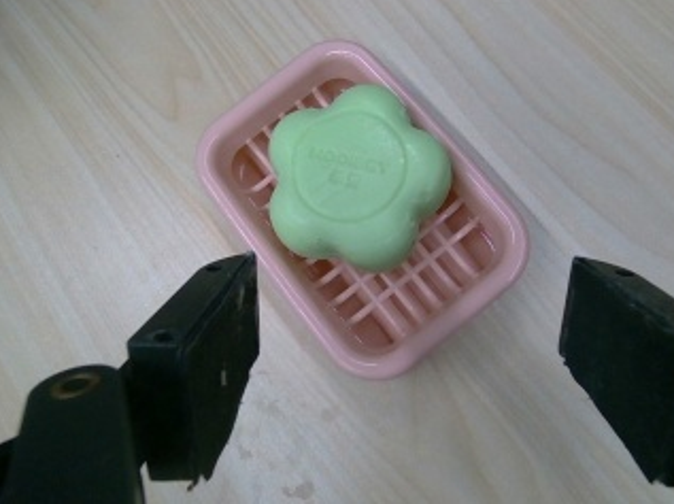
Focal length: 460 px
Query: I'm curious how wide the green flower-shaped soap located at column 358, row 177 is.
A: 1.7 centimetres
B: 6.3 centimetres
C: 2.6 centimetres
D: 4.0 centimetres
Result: B
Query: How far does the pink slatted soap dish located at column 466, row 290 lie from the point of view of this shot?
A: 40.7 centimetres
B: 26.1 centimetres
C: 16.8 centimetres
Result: C
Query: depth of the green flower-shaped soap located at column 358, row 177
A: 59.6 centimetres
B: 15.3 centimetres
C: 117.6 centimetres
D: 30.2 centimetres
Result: B
